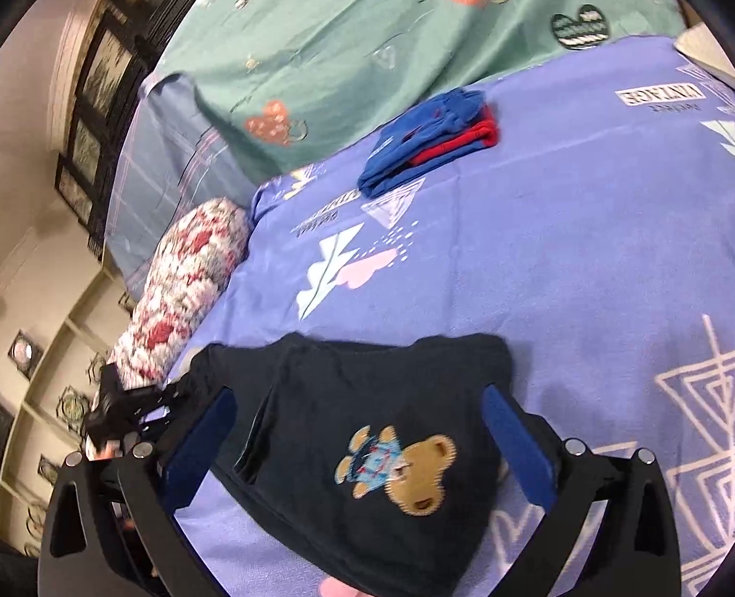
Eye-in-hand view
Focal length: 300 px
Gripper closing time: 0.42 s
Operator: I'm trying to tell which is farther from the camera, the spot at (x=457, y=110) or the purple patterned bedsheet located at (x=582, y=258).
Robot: The spot at (x=457, y=110)
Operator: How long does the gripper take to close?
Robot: The gripper takes 0.42 s to close.
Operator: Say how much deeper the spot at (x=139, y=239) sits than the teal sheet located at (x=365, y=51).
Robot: Around 687 millimeters
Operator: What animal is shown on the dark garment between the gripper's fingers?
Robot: Bear
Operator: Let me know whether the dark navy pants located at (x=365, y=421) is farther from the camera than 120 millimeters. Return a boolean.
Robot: True
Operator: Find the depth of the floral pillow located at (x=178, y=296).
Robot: Around 629 millimeters
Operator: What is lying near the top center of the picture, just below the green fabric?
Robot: It is a folded blue and red piece of clothing.
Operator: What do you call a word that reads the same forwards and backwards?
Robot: A palindrome
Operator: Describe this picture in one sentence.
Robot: A gripper reaches toward a dark garment lying on a purple patterned sheet, with other fabrics and a fluffy cushion-like item nearby.
